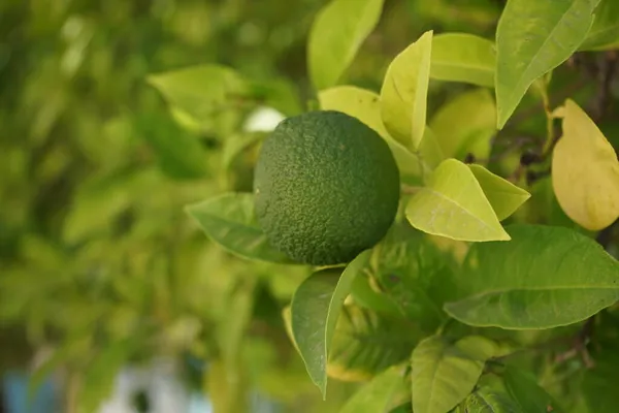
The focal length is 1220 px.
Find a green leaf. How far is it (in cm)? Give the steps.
Location: (321, 315)
Edges: (310, 377), (359, 254)
Apparent span = √((359 − 310)² + (377 − 254)²) = 132 px
True span ≈ 5.4 cm
Distance from the camera = focal length × true span ÷ apparent span = 1220 × 5.4 ÷ 132 = 49.9 cm
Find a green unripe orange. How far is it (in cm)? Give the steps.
Location: (324, 187)
Edges: (324, 263), (326, 110)
Apparent span = √((326 − 324)² + (263 − 110)²) = 153 px
True span ≈ 6.5 cm
Distance from the camera = focal length × true span ÷ apparent span = 1220 × 6.5 ÷ 153 = 51.8 cm
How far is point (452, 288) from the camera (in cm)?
54.9
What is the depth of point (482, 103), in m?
0.67
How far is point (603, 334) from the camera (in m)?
0.57
